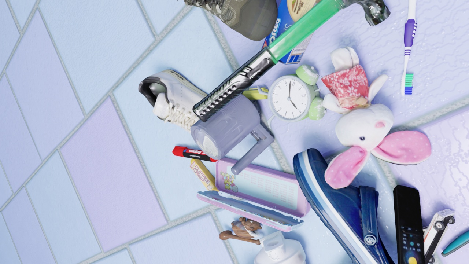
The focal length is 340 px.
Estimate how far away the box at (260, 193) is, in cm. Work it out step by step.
Opposite edges: (190, 166), (310, 206)
Real size ≈ 23.9 cm
Size in pixels = √((310 − 190)² + (206 − 166)²) = 126 px
Distance from the camera = focal length × real size ÷ size in pixels = 340 × 23.9 ÷ 126 = 64.5 cm
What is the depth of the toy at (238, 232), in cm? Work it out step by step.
Opposite edges: (218, 236), (260, 241)
Real size ≈ 8.7 cm
Size in pixels = √((260 − 218)² + (241 − 236)²) = 42 px
Distance from the camera = focal length × real size ÷ size in pixels = 340 × 8.7 ÷ 42 = 70.4 cm
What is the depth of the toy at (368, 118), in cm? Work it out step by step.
Opposite edges: (348, 46), (348, 186)
Real size ≈ 20.3 cm
Size in pixels = 186 − 46 = 140 px
Distance from the camera = focal length × real size ÷ size in pixels = 340 × 20.3 ÷ 140 = 49.3 cm
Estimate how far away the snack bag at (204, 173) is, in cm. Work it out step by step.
Opposite edges: (192, 158), (217, 191)
Real size ≈ 9.2 cm
Size in pixels = √((217 − 192)² + (191 − 158)²) = 41 px
Distance from the camera = focal length × real size ÷ size in pixels = 340 × 9.2 ÷ 41 = 76.3 cm
